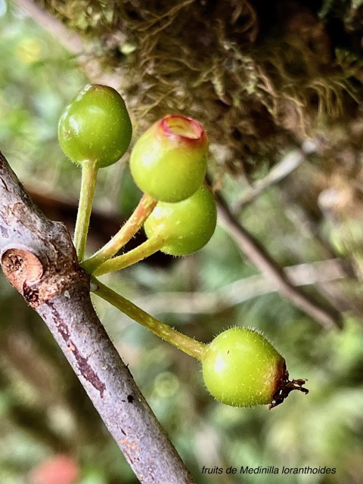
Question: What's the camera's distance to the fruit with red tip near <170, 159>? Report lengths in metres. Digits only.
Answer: 0.075

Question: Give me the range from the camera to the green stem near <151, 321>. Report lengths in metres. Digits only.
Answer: 0.083

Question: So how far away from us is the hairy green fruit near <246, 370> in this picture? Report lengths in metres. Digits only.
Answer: 0.081

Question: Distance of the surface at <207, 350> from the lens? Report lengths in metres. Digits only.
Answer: 0.083

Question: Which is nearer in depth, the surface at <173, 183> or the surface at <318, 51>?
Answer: surface at <173, 183>

